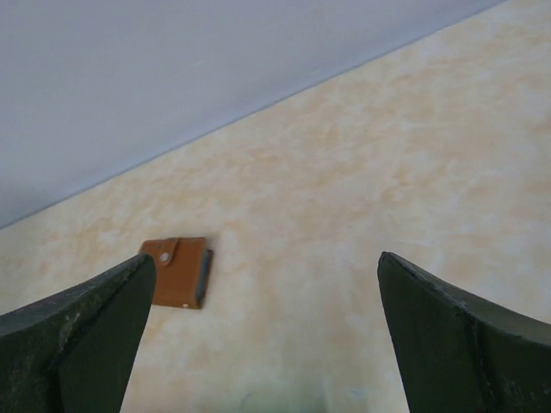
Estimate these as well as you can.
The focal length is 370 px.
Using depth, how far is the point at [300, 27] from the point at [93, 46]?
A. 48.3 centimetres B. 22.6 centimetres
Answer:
B.
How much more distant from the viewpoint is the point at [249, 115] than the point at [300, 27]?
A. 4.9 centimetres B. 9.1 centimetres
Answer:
B.
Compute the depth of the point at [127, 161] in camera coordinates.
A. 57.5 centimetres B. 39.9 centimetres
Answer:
A.
